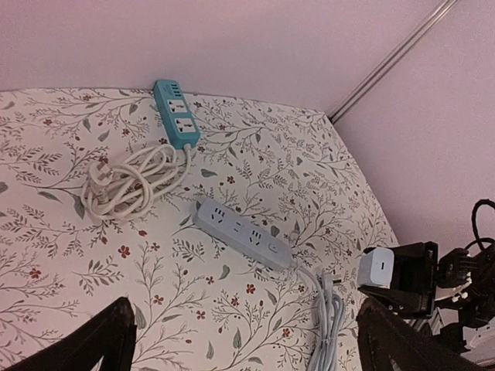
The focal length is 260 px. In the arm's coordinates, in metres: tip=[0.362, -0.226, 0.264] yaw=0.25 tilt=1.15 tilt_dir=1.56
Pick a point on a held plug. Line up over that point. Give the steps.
Held plug: pixel (378, 267)
Where the gripper would land: (140, 332)
Gap right in the image ≈ 0.206 m
Gap up in the image ≈ 0.065 m
Image right, in the arm's axes = (cos(yaw), sin(yaw)) = (cos(0.25), sin(0.25)) = (0.969, 0.247)
Image up, in the arm's axes = (-sin(yaw), cos(yaw)) = (-0.247, 0.969)
Move = gap right * image right + gap up * image up = 0.206 * (0.969, 0.247) + 0.065 * (-0.247, 0.969) = (0.184, 0.114) m
New position = tip + move = (0.362, -0.226) + (0.184, 0.114) = (0.546, -0.112) m
Length of the move = sqrt(0.184^2 + 0.114^2) = 0.216 m
Lined up to begin with (within 0.02 m)? 0.216 >= 0.02, so no
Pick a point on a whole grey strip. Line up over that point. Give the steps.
Whole grey strip: pixel (242, 233)
Where the gripper would land: (140, 332)
Gap right in the image ≈ 0.129 m
Gap up in the image ≈ 0.166 m
Image right, in the arm's axes = (cos(yaw), sin(yaw)) = (cos(0.25), sin(0.25)) = (0.969, 0.247)
Image up, in the arm's axes = (-sin(yaw), cos(yaw)) = (-0.247, 0.969)
Move = gap right * image right + gap up * image up = 0.129 * (0.969, 0.247) + 0.166 * (-0.247, 0.969) = (0.084, 0.193) m
New position = tip + move = (0.362, -0.226) + (0.084, 0.193) = (0.446, -0.033) m
Length of the move = sqrt(0.084^2 + 0.193^2) = 0.210 m
Lined up to begin with (within 0.02 m)? 0.210 >= 0.02, so no
